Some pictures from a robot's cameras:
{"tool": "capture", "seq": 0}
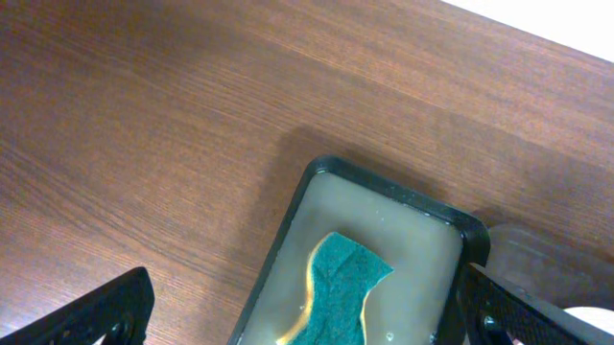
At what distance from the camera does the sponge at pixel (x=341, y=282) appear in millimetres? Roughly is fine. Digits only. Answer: 280
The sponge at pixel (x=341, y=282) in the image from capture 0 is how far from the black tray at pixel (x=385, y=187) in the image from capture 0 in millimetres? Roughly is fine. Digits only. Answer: 106
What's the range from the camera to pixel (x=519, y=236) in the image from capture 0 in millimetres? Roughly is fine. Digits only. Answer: 329
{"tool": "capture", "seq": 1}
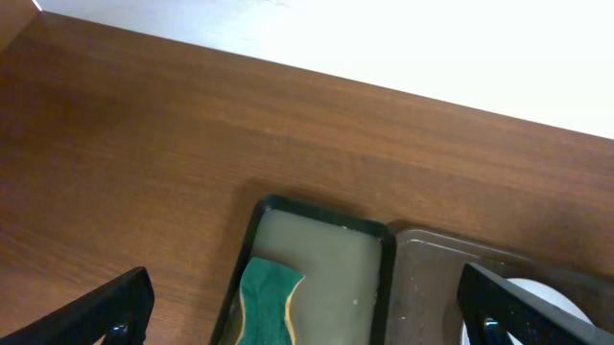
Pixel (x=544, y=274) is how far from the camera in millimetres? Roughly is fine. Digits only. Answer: 437
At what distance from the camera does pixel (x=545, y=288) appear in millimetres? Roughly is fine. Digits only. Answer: 416
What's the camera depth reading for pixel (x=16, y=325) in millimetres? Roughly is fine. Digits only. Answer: 350
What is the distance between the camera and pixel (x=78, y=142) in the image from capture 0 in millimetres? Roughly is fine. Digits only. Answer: 333
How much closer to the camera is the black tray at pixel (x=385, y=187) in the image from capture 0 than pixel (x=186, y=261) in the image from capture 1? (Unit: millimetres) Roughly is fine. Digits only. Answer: 77
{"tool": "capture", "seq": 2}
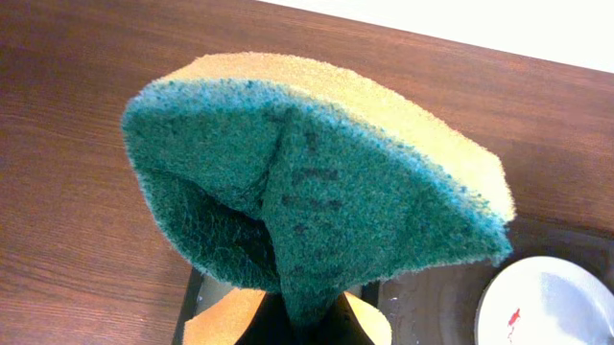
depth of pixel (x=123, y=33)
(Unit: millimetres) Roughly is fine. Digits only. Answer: 415
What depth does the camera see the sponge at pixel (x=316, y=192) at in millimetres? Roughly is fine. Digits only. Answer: 58
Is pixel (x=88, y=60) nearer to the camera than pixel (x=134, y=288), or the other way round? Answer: pixel (x=134, y=288)
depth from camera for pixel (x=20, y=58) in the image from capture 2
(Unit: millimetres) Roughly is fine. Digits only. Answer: 388
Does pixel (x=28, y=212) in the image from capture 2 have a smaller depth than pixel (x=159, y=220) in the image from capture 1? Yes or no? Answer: yes
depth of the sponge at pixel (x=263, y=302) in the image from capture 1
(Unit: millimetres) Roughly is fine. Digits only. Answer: 361
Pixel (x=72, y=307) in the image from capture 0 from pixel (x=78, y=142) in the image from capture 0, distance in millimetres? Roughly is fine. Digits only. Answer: 335
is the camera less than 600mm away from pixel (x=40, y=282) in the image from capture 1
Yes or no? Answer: yes
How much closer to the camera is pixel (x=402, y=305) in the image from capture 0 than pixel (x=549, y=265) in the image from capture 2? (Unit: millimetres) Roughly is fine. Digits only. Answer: 68
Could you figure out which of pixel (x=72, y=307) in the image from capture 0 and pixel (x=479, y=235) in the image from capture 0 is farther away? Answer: pixel (x=479, y=235) in the image from capture 0
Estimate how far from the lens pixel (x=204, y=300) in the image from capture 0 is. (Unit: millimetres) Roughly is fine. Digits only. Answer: 300
